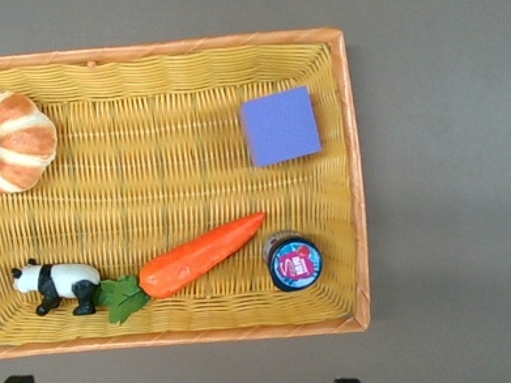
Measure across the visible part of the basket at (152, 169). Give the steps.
Real size ≈ 27.9 cm
Edges: (131, 45), (158, 343)
Size in the image = √((158 − 131)² + (343 − 45)²) = 299 px
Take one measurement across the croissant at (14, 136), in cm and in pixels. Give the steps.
Real size ≈ 9.5 cm
Edges: (11, 92), (19, 191)
Size in the image = √((19 − 11)² + (191 − 92)²) = 99 px
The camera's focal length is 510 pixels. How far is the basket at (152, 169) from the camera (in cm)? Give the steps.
Depth = focal length × real size / size in the image = 510 × 27.9 / 299 = 47.6 cm
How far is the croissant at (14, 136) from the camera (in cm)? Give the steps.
Depth = focal length × real size / size in the image = 510 × 9.5 / 99 = 48.9 cm
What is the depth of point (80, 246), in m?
0.535
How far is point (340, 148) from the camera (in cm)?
47.5
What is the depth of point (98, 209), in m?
0.532
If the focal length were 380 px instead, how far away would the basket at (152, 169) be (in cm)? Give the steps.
Depth = focal length × real size / size in the image = 380 × 27.9 / 299 = 35.5 cm
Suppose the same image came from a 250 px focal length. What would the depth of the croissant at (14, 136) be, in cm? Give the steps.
Depth = focal length × real size / size in the image = 250 × 9.5 / 99 = 24.0 cm
